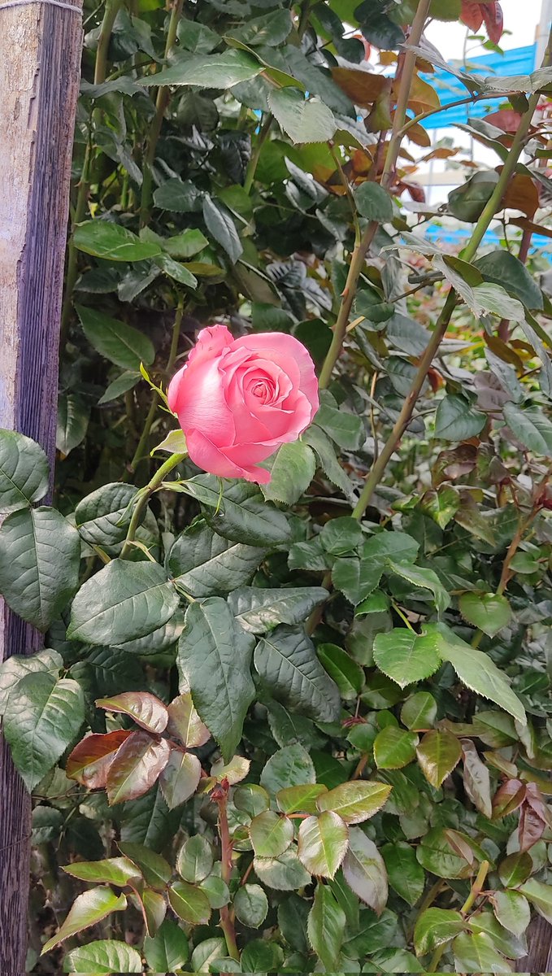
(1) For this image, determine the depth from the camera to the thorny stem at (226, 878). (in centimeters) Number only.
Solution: 44.6
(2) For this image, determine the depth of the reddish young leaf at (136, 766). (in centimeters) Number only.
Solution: 40.8
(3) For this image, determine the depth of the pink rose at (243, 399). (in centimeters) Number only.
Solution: 35.2
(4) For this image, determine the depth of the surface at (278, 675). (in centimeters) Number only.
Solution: 44.8
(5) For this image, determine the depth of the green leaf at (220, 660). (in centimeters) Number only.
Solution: 39.8
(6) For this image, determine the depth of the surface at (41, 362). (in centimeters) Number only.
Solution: 44.9
